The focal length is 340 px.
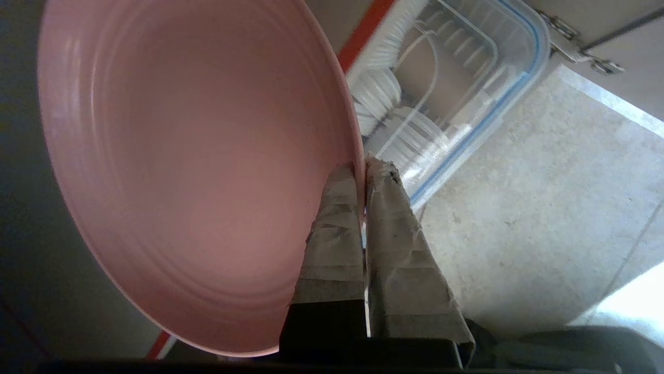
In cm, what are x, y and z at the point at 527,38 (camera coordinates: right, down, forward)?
(16.8, -13.0, 28.6)

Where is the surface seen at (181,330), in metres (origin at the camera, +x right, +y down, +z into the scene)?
(-0.081, 0.076, 0.175)

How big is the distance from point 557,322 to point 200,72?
28.39 inches

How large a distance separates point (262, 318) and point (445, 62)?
0.958ft

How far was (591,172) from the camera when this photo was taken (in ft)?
1.745

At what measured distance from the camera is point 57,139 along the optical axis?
0.172 m

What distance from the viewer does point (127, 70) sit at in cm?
17.6

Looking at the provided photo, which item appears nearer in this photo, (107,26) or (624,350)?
(107,26)

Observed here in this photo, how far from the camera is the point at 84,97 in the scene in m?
0.174

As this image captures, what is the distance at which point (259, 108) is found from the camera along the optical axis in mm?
165

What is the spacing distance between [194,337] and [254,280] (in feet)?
0.136

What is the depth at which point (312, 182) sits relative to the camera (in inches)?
6.35

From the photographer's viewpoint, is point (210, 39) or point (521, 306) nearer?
point (210, 39)

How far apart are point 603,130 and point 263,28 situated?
0.583 m

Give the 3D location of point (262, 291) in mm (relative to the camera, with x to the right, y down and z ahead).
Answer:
(-39, 56, 179)

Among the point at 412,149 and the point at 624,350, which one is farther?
the point at 624,350

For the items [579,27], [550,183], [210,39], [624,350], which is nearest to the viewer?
[210,39]

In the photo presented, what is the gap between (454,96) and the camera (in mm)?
329

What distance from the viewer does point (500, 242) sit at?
24.28 inches

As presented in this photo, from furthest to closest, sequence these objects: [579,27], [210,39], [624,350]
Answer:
[624,350], [579,27], [210,39]

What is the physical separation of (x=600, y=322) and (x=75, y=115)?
780mm

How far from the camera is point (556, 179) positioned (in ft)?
1.822

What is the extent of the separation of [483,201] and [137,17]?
596 mm
